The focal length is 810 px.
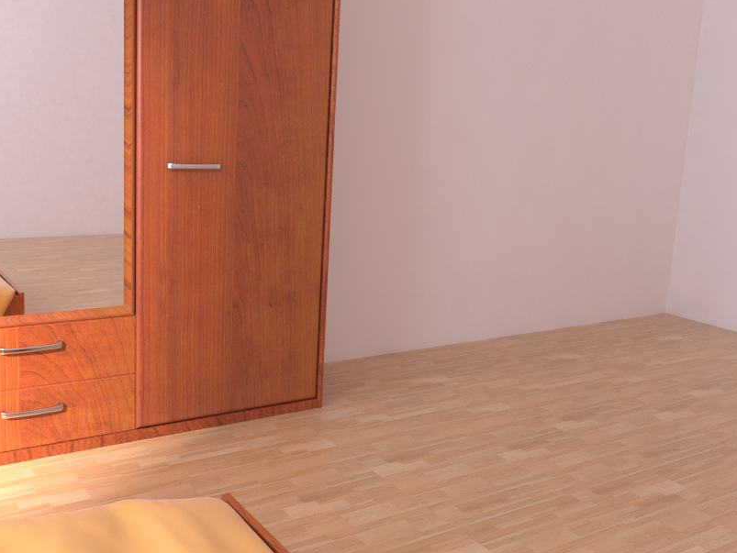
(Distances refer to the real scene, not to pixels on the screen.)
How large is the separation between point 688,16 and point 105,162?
3520 mm

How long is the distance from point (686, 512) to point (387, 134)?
1.93 meters

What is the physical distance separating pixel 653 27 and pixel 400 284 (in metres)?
2.06

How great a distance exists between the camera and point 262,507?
2.28m

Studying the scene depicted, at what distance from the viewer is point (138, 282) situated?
8.45 ft

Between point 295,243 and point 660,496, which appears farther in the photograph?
point 295,243

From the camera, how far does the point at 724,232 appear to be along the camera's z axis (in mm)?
4607

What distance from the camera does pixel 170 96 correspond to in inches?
98.8

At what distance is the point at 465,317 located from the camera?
4.04 meters

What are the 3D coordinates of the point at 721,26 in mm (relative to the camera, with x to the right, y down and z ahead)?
(1957, -1389, 4529)

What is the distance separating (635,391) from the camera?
3.48m

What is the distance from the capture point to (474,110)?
12.5ft

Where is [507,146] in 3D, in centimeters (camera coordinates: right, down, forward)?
(67, -64, 397)

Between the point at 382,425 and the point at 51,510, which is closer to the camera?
the point at 51,510

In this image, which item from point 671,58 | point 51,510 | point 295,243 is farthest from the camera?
point 671,58

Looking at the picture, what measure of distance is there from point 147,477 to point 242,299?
0.68 meters

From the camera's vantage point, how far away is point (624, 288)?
469 cm

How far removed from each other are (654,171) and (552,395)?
190cm

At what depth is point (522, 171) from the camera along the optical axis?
4063mm

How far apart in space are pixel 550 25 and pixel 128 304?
2541 mm

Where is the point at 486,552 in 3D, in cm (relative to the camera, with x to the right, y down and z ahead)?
(31, 71, 212)

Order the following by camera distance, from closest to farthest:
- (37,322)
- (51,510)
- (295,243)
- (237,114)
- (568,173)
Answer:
1. (51,510)
2. (37,322)
3. (237,114)
4. (295,243)
5. (568,173)

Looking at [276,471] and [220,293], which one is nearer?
[276,471]
